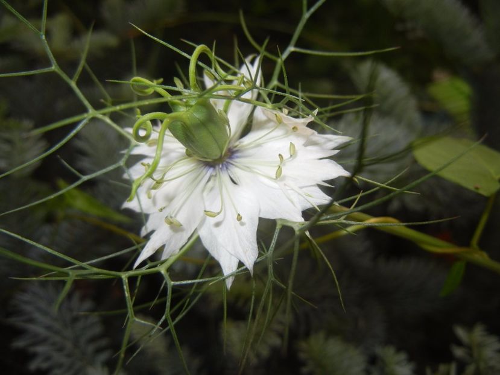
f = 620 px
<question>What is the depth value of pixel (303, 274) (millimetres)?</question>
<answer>approximately 157 millimetres</answer>
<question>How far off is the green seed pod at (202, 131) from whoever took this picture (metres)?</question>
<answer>approximately 0.110 metres</answer>
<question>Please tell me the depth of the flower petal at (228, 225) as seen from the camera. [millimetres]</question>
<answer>approximately 109 millimetres</answer>
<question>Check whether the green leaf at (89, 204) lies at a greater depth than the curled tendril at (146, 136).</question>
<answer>yes</answer>
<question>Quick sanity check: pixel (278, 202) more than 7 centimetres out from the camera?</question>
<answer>yes</answer>
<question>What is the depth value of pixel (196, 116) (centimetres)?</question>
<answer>approximately 10.7 centimetres</answer>
